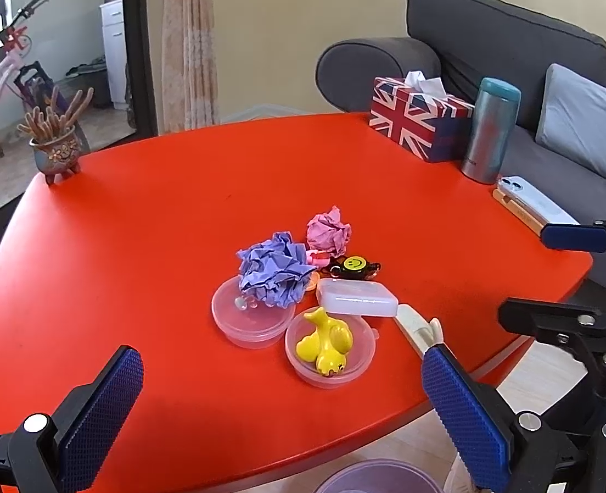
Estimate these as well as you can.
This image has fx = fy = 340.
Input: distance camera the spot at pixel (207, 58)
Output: 1.228 m.
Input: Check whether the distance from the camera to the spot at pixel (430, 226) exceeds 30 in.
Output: No.
